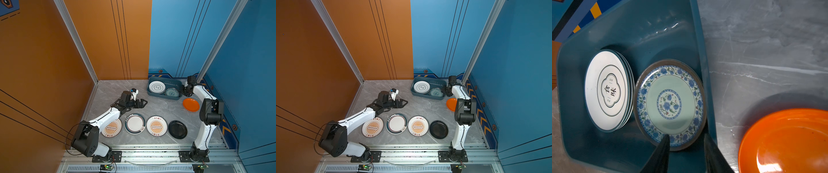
Is the round teal patterned plate near (670, 103) beyond where the jaws end up after a 7.1 inches advance along their pointing direction? True or false?
False.
